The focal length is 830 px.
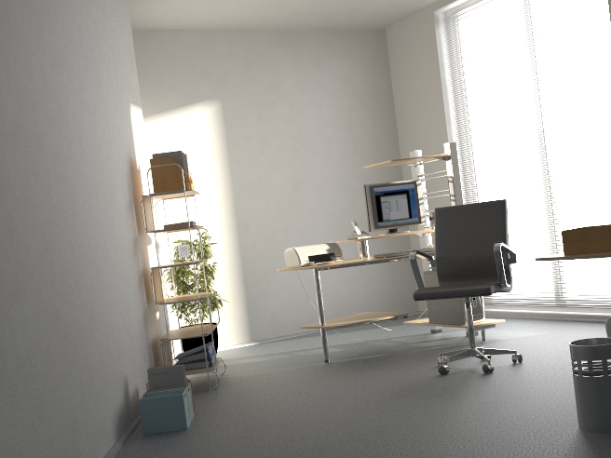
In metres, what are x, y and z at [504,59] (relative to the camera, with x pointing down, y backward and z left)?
(-1.48, -7.38, -1.74)

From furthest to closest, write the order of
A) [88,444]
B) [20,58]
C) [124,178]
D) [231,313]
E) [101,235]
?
[231,313] → [124,178] → [101,235] → [88,444] → [20,58]

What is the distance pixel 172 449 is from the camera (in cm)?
404

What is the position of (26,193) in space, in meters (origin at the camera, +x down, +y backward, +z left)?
(-0.14, -3.25, 1.11)

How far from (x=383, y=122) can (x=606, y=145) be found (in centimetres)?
267

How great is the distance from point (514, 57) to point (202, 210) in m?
3.06

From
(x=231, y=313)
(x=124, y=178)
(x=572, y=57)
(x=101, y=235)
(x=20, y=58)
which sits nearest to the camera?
(x=20, y=58)

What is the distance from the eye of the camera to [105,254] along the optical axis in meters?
4.55

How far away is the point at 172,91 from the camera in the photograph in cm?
756

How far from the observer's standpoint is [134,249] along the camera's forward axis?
5.46m

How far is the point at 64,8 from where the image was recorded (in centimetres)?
434

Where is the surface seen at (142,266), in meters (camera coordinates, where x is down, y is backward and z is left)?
(0.26, -5.70, 1.13)

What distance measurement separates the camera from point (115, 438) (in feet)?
13.8

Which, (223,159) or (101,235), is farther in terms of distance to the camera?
(223,159)

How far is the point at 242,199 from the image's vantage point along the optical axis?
7827 millimetres

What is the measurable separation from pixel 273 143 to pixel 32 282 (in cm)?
502

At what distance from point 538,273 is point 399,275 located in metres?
1.64

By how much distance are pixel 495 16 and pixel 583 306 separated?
262 cm

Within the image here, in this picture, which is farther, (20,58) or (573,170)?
(573,170)

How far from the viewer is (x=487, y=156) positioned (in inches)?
308

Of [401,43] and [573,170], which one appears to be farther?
[401,43]

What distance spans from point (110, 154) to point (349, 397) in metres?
2.07

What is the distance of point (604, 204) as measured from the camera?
6541 millimetres
